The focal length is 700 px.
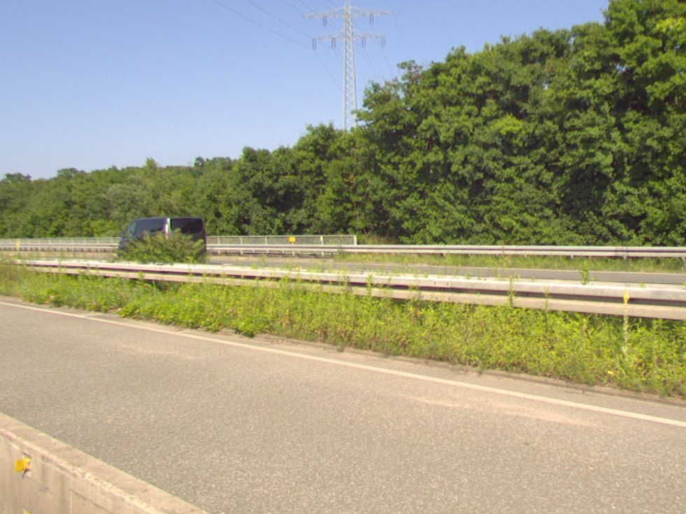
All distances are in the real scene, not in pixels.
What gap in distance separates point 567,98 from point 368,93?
39.4ft

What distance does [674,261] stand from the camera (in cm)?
2347

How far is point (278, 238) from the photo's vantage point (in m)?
43.0

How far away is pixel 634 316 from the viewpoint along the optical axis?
24.8ft

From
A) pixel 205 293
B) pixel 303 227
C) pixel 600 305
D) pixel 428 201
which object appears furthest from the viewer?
pixel 303 227

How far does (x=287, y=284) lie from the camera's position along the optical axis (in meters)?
11.0

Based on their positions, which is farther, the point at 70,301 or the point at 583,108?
the point at 583,108

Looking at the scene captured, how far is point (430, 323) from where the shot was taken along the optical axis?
828cm

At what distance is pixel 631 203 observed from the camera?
78.6ft

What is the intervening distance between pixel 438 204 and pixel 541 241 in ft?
18.5

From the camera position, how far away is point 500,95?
3092 centimetres

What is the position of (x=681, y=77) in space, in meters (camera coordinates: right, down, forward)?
(11.15, -5.76, 21.45)

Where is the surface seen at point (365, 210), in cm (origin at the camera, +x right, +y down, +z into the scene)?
(139, -265, 4085)

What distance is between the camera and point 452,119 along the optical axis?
97.4 feet

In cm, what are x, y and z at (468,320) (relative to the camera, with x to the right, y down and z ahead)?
(158, 78, 866)

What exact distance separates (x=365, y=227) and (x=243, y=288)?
2956cm

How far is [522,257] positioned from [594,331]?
57.1 feet

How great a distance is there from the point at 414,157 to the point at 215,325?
22575mm

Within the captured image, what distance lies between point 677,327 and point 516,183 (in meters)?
21.7

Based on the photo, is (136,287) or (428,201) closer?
(136,287)

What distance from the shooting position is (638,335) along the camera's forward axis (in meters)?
6.92

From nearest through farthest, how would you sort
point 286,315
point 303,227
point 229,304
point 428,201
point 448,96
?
point 286,315, point 229,304, point 448,96, point 428,201, point 303,227
